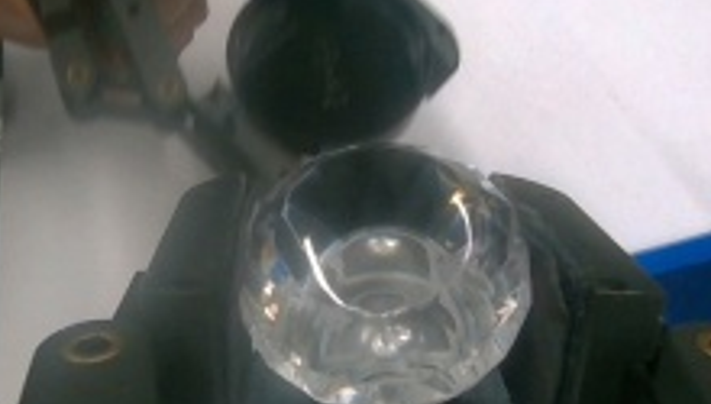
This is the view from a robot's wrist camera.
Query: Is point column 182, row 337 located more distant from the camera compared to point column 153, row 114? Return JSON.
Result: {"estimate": false}
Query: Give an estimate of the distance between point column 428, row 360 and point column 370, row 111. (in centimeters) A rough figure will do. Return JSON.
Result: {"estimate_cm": 12}
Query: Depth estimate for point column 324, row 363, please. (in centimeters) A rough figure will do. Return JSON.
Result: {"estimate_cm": 6}
